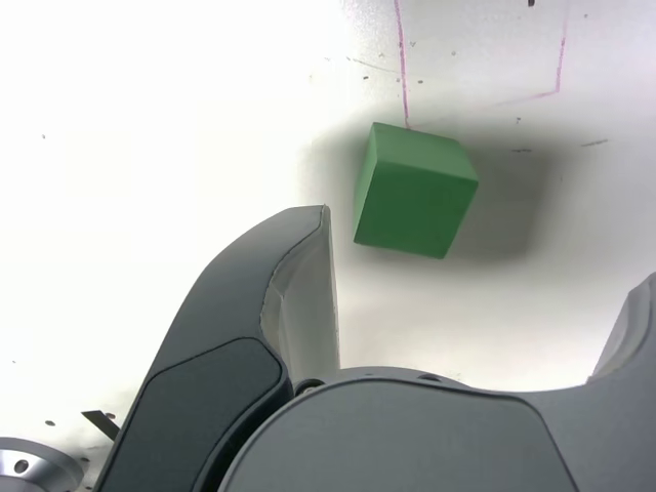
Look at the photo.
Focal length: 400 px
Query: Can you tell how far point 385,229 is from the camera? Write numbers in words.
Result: One hundred sixty-three millimetres
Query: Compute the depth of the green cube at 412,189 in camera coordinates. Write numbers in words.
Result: One hundred fifty-two millimetres
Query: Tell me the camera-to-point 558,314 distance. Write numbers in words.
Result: Two hundred forty-one millimetres
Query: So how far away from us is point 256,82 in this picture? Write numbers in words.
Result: One hundred seventy millimetres
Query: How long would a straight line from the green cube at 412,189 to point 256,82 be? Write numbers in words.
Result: Eighty-one millimetres
